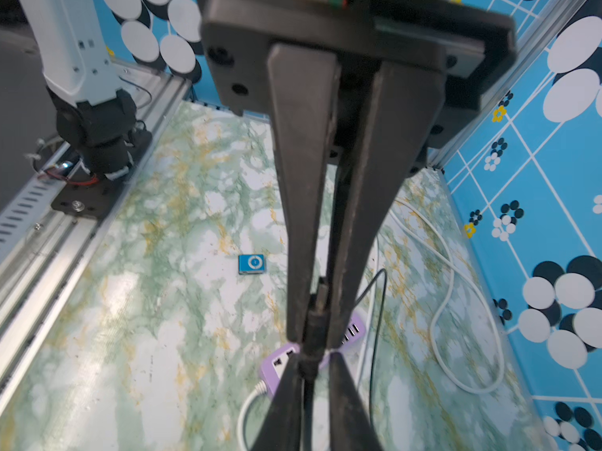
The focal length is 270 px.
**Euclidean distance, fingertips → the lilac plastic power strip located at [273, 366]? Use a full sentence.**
Right now, the lilac plastic power strip located at [273, 366] is 0.288 meters from the gripper tips.

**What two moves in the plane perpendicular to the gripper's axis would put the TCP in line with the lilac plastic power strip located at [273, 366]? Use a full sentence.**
The sideways and vertical offset from the gripper's axis to the lilac plastic power strip located at [273, 366] is 0.047 meters left and 0.230 meters down.

